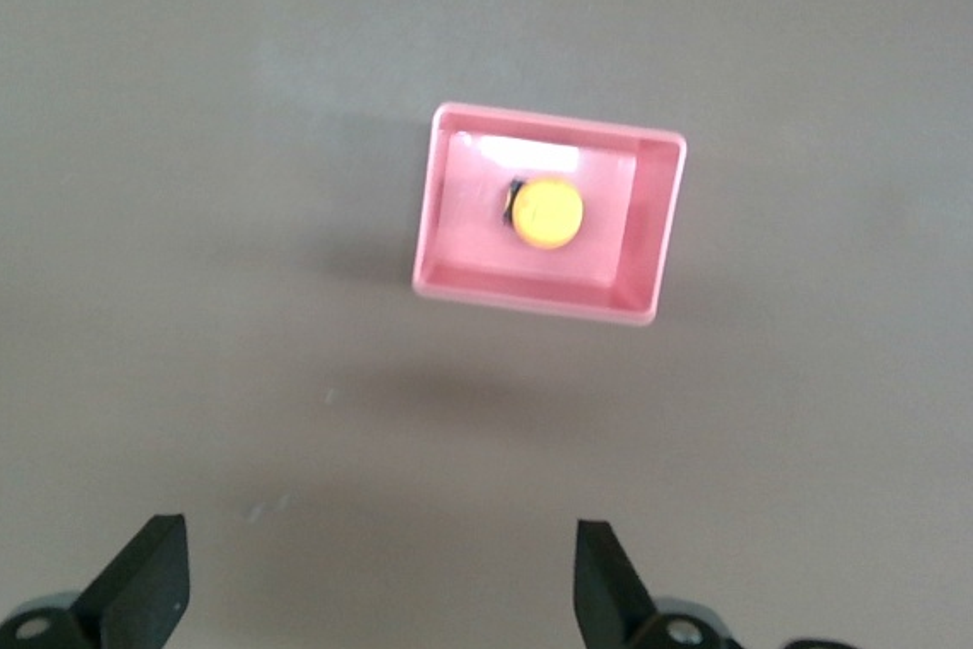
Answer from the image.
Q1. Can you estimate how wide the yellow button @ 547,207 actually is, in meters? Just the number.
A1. 0.039

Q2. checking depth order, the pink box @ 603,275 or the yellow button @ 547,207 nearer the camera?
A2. yellow button

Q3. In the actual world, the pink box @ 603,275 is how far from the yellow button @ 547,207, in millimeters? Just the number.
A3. 115

